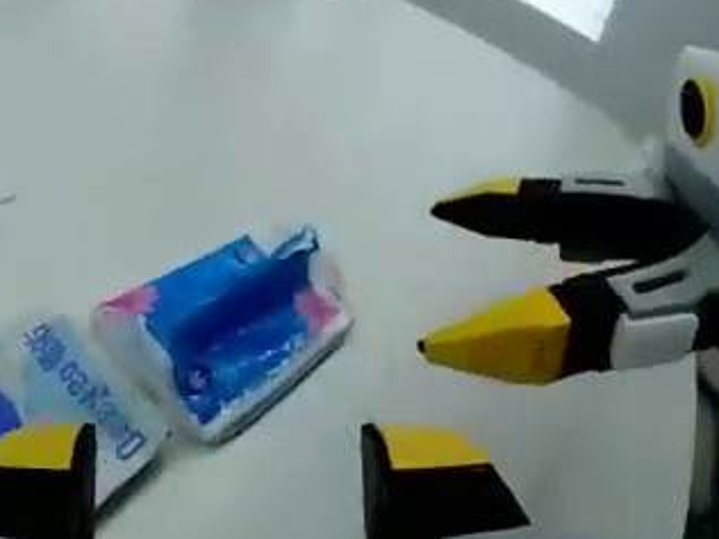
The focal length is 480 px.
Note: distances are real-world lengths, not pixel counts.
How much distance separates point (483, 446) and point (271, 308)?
0.529 ft

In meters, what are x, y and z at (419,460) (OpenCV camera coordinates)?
(0.015, 0.042, 0.101)

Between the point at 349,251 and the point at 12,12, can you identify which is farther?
the point at 12,12

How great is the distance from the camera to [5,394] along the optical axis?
19.0cm

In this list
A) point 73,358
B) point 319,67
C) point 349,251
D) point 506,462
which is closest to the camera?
point 73,358

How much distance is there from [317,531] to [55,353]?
0.539 feet

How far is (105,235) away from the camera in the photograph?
29.7 cm

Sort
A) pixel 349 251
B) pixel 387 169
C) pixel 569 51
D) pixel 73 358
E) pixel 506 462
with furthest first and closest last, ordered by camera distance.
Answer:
pixel 569 51 → pixel 387 169 → pixel 349 251 → pixel 506 462 → pixel 73 358

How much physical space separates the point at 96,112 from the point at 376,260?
28.9 centimetres

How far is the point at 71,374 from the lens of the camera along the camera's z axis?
0.213 metres

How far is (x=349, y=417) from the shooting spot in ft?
0.896

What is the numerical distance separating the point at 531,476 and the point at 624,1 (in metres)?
1.847

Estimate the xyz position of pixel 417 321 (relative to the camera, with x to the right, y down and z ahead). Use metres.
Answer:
(0.042, 0.038, 0.343)

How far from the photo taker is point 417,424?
28.5cm

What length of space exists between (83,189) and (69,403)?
0.183 metres

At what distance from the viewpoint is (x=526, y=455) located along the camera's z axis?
294 millimetres

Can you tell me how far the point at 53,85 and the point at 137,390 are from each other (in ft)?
1.174

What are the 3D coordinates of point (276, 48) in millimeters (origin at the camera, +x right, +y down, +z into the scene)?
(-107, -301, 606)

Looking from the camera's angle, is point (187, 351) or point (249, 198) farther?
point (249, 198)

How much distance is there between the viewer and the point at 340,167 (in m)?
0.444

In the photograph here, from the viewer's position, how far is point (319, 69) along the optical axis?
59.3 cm

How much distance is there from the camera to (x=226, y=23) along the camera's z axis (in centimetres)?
62.3

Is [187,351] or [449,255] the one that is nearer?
[187,351]
